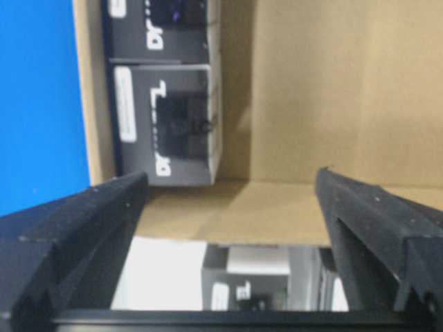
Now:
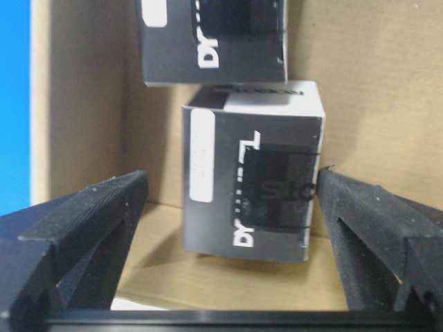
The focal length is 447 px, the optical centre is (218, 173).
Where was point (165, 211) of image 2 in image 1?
hidden
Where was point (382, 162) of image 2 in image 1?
[347, 112]
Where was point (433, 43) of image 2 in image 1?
[366, 14]
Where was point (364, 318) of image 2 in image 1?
on the gripper
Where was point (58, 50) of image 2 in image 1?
[95, 56]
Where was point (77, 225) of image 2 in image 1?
on the gripper
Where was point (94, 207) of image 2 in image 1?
on the gripper
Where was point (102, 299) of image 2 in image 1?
on the gripper
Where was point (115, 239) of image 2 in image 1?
on the gripper
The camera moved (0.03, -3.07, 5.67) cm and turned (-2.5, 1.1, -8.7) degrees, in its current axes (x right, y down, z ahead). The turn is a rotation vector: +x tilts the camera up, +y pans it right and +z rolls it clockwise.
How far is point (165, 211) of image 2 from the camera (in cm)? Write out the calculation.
In image 1: hidden, so can't triangulate
Depth ≈ 22.3 cm
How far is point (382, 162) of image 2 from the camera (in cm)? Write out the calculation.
In image 1: (347, 112)
Lens distortion: small
With the camera's turn undone = (347, 112) rotated by (2.5, -1.1, 8.7) degrees = (348, 112)
Parallax in y = 112 − 162 = -50 px
Pixels from centre = 112 − 173 = -61 px
Depth = (focal length × move down − pixels from centre × move ahead) / parallax = (447 × (-3.07) − (-61) × 5.67) / (-50) = (-1372.29 − (-345.87)) / (-50) = -1026.42 / (-50) = 20.5 cm
